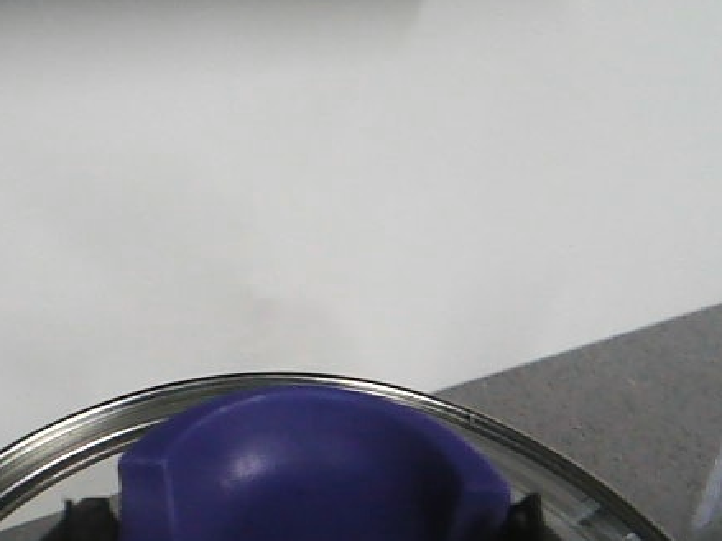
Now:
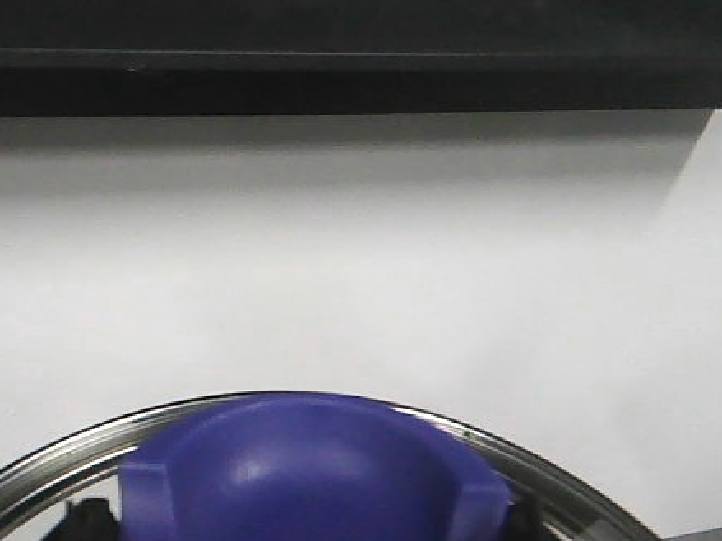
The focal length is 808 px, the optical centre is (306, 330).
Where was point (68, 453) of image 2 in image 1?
moved
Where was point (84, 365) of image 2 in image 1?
out of view
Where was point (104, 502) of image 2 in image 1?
on the gripper
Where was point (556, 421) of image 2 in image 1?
[331, 273]
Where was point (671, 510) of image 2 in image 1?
[459, 355]
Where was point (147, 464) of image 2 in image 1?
moved
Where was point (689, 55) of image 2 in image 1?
out of view
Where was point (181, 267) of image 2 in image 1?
out of view
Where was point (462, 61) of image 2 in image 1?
out of view
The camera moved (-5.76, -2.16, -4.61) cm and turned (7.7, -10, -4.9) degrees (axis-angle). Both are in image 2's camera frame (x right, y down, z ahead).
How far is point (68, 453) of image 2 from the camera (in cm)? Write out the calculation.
In image 1: it moved, so can't triangulate
Estimated depth: about 17.4 cm
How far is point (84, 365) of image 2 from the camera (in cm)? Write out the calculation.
In image 1: out of view, so can't triangulate
Estimated depth: about 38.4 cm
